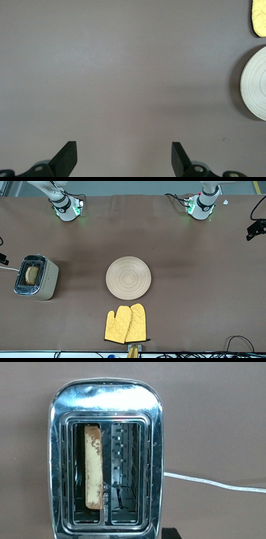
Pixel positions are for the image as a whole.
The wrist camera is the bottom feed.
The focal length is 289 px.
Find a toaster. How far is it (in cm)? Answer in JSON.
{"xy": [106, 465], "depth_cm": 38.6}
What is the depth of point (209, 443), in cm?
55.7
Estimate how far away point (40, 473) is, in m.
0.569
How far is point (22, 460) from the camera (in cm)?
56.6
